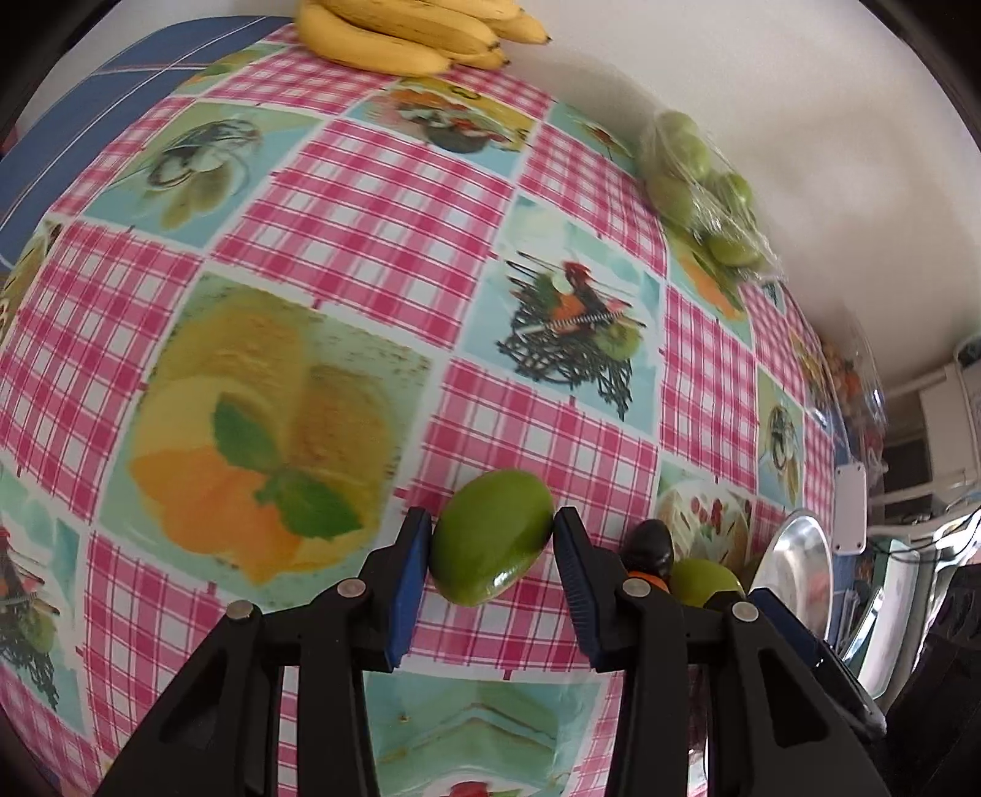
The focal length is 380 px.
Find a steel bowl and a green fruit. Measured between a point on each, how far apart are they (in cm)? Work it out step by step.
Steel bowl: at (795, 566), depth ≈ 24.4 cm
Green fruit: at (495, 526), depth ≈ 11.1 cm
Offset in the image plane ≈ 30.1 cm
Depth offset = 24.4 - 11.1 = 13.3 cm
Distance = √(offset in the image plane² + depth offset²) = √(30.1² + 13.3²) = 32.9 cm
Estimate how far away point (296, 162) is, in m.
0.149
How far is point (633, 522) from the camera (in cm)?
18.0
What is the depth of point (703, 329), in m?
0.246
